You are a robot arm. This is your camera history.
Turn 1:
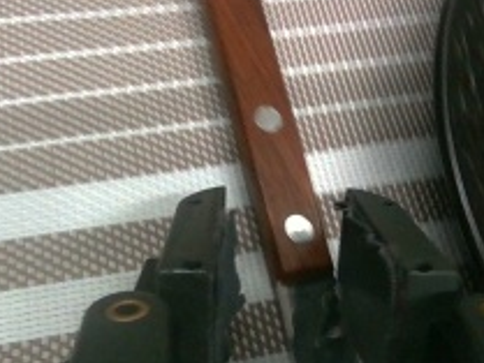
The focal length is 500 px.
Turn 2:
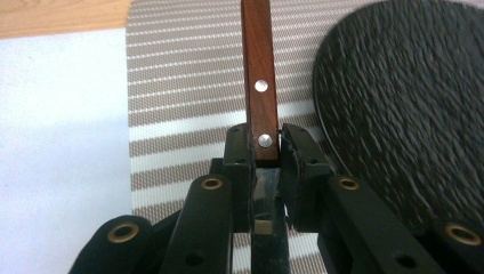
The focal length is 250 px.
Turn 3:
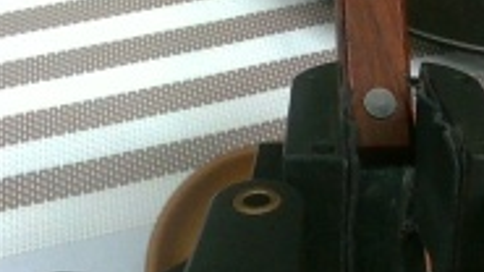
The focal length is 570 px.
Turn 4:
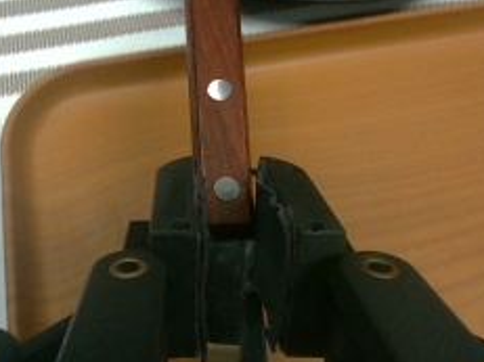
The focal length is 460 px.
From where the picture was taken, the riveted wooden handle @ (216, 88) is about 9.9 centimeters away.
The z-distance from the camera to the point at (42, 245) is 14.4 centimeters.
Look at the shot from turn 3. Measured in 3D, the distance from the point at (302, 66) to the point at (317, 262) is 12.8 centimeters.
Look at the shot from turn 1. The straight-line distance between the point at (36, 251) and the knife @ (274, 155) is 5.6 centimeters.
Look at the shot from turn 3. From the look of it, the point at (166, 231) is 16.8 centimeters from the camera.
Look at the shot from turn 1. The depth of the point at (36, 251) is 10.8 centimeters.
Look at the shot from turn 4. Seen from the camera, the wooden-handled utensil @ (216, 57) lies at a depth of 10.1 centimeters.
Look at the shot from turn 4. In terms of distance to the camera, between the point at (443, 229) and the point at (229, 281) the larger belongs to the point at (443, 229).
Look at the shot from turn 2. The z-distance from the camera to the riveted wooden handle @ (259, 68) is 10.0 centimeters.
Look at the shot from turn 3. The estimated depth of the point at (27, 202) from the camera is 19.2 centimeters.
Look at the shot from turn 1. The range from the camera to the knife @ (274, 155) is 11.3 centimeters.
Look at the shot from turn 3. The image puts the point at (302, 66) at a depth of 20.0 centimeters.
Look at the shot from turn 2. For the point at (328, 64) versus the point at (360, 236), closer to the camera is the point at (360, 236).
